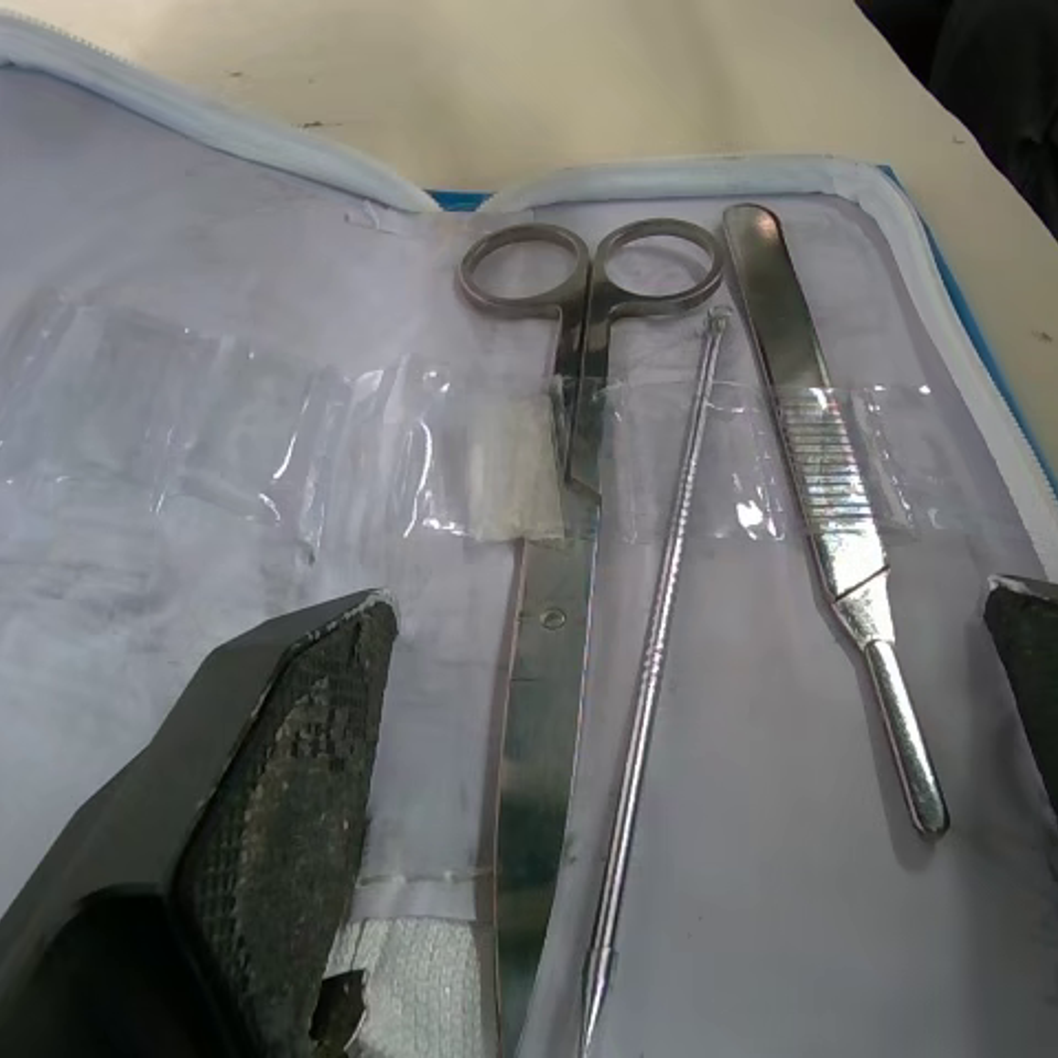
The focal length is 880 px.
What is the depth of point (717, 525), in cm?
11.4
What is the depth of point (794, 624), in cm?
10.4
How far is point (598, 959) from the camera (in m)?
0.079
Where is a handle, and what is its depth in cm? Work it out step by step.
Pixel: (904, 732)
Endpoints: (874, 640), (936, 835)
Size in pixels = sqrt((936 - 874)^2 + (835 - 640)^2) = 205 px
Physical size ≈ 2.3 cm
Distance = focal length * physical size / size in pixels = 880 * 2.3 / 205 = 9.9 cm
